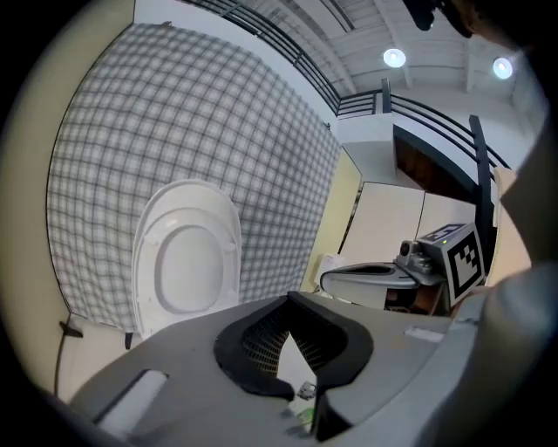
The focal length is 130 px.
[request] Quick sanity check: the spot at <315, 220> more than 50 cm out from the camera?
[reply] yes
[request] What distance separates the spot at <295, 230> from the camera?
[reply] Estimated at 101.0 cm.
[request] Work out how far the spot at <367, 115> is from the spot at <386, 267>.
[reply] About 287.2 cm, straight-line.
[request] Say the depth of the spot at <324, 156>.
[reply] It's roughly 102.6 cm from the lens.
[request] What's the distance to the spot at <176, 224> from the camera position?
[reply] 31.6 cm from the camera.
